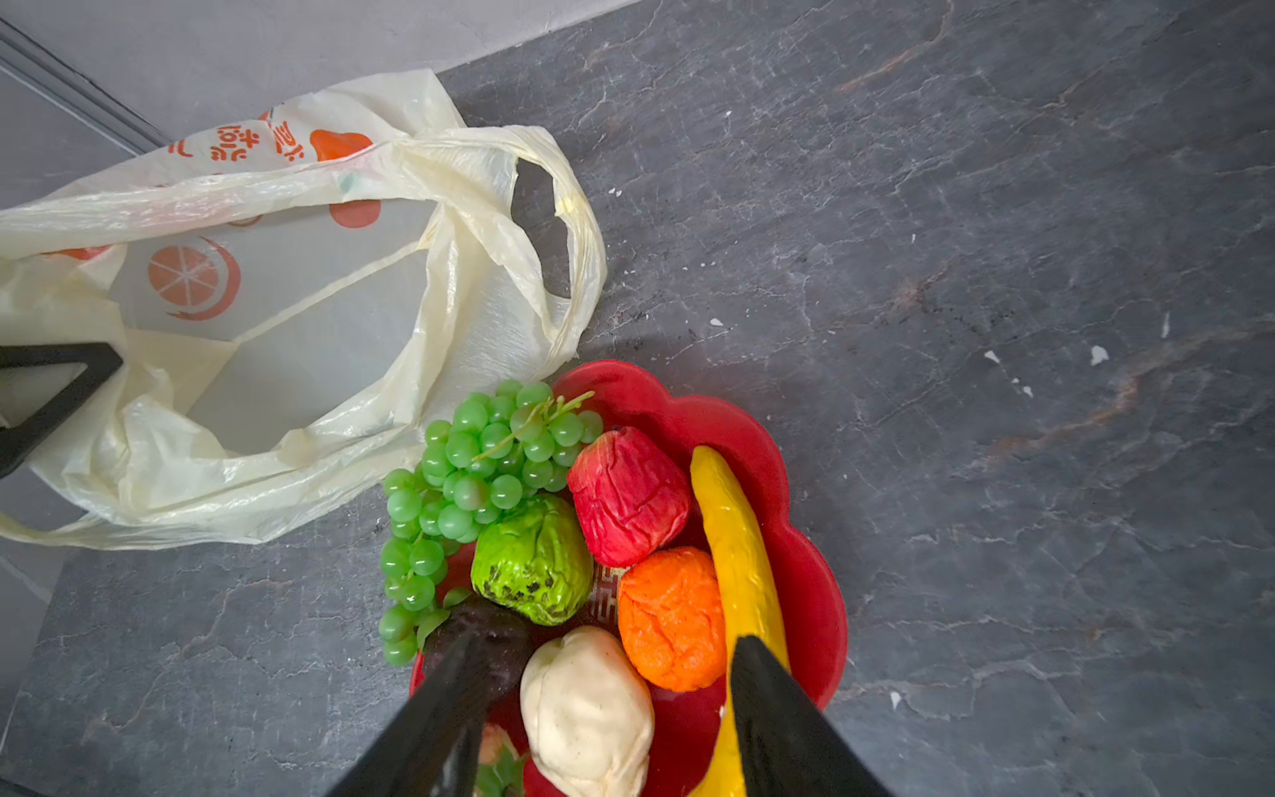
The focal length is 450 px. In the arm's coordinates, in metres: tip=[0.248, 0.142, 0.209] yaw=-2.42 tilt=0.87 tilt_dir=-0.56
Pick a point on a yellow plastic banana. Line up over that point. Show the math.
Yellow plastic banana: at (746, 579)
Going straight down, the gripper lands at: (700, 606)
Gap right in the picture ≈ 0.024 m
Gap up in the picture ≈ 0.012 m
Picture right, in the arm's axes = (cos(yaw), sin(yaw)) = (cos(-2.42), sin(-2.42)) = (-0.751, -0.661)
Picture up, in the arm's axes = (-sin(yaw), cos(yaw)) = (0.661, -0.751)
Move = gap right × picture right + gap up × picture up = 0.024 × (-0.751, -0.661) + 0.012 × (0.661, -0.751) = (-0.010, -0.025) m
Goal = tip + move = (0.248, 0.142) + (-0.010, -0.025) = (0.238, 0.117) m
Distance to move = √((-0.010)² + (-0.025)²) = 0.027 m
Lined up to begin with (within 0.02 m)? 0.027 ≥ 0.02, so no
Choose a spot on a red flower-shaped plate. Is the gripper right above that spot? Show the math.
Red flower-shaped plate: at (631, 400)
Going straight down, the gripper lands at: (700, 606)
Gap right in the picture ≈ -0.037 m
Gap up in the picture ≈ 0.112 m
Picture right, in the arm's axes = (cos(yaw), sin(yaw)) = (cos(-2.42), sin(-2.42)) = (-0.751, -0.661)
Picture up, in the arm's axes = (-sin(yaw), cos(yaw)) = (0.661, -0.751)
Move = gap right × picture right + gap up × picture up = -0.037 × (-0.751, -0.661) + 0.112 × (0.661, -0.751) = (0.102, -0.060) m
Goal = tip + move = (0.248, 0.142) + (0.102, -0.060) = (0.350, 0.082) m
Distance to move = √(0.102² + (-0.060)²) = 0.118 m
Lined up (within 0.02 m)? 0.118 ≥ 0.02, so no
